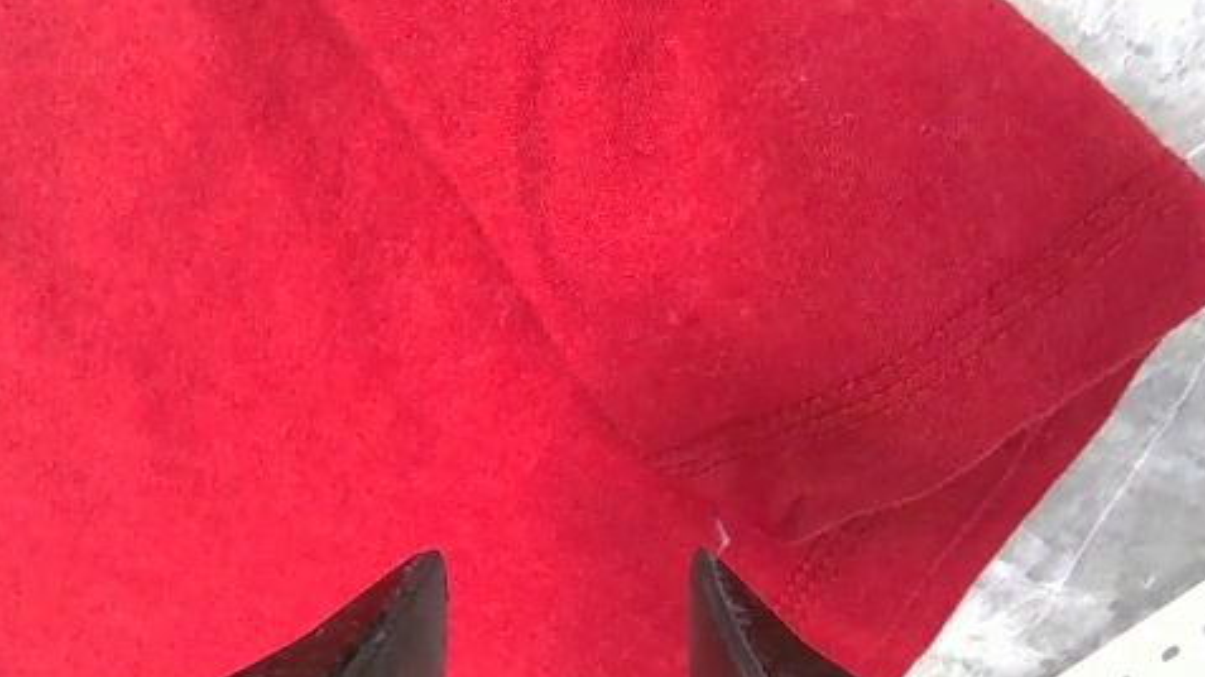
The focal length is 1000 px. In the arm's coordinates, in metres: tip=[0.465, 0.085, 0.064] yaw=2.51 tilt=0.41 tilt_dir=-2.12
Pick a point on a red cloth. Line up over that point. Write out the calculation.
Red cloth: at (266, 226)
Spot straight below the gripper: (582, 437)
Offset right in the image ≈ -0.055 m
Offset up in the image ≈ 0.041 m
Image right, in the arm's axes = (cos(yaw), sin(yaw)) = (cos(2.51), sin(2.51)) = (-0.807, 0.590)
Image up, in the arm's axes = (-sin(yaw), cos(yaw)) = (-0.590, -0.807)
Move = offset right × image right + offset up × image up = -0.055 × (-0.807, 0.590) + 0.041 × (-0.590, -0.807) = (0.020, -0.066) m
Target = tip + move = (0.465, 0.085) + (0.020, -0.066) = (0.485, 0.019) m
Length of the move = √(0.020² + (-0.066)²) = 0.069 m
Already lined up (within 0.02 m)? 0.069 ≥ 0.02, so no
